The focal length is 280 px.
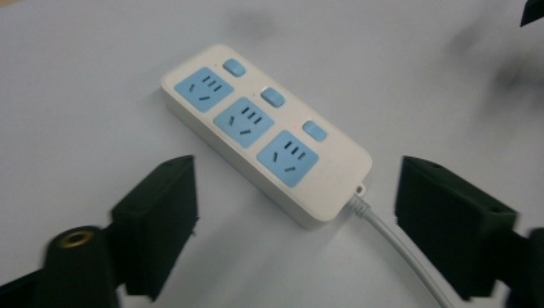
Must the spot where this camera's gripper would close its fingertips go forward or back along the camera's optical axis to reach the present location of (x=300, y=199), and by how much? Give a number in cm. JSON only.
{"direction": "forward", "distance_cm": 7.2}

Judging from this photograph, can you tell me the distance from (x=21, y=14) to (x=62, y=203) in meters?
0.199

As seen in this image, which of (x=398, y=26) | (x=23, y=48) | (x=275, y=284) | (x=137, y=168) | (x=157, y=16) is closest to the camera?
(x=275, y=284)

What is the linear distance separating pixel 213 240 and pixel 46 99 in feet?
0.583

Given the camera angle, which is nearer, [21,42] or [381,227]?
[381,227]

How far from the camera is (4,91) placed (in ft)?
0.721

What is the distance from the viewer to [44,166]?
198mm

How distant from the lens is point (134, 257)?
6.7 centimetres

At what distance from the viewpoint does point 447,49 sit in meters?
0.335

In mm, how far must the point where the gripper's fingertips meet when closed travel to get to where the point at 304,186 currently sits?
79

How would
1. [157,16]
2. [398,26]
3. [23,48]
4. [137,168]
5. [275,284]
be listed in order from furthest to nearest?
1. [398,26]
2. [157,16]
3. [23,48]
4. [137,168]
5. [275,284]

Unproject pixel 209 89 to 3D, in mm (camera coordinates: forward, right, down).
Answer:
(217, -49, -51)

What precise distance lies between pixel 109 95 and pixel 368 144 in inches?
9.00

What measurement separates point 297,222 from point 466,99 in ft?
0.787

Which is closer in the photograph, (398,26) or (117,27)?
(117,27)

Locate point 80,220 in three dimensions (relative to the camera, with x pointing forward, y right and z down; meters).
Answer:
(0.185, -0.129, 0.044)

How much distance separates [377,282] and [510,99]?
271 millimetres

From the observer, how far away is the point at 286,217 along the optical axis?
20.8 cm

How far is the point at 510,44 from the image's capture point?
0.360 m

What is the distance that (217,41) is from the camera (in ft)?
0.924

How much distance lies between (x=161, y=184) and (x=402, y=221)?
8.0cm

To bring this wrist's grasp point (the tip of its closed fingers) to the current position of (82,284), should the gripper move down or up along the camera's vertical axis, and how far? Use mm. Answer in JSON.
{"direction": "down", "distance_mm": 17}

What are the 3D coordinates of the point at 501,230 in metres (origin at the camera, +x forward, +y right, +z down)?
(0.066, 0.054, 0.018)

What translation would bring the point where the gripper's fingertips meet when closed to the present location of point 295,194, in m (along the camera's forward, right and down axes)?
(0.073, 0.006, 0.019)

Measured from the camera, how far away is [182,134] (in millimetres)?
227

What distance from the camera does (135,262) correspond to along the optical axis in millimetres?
68

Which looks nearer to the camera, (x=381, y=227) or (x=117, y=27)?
(x=381, y=227)
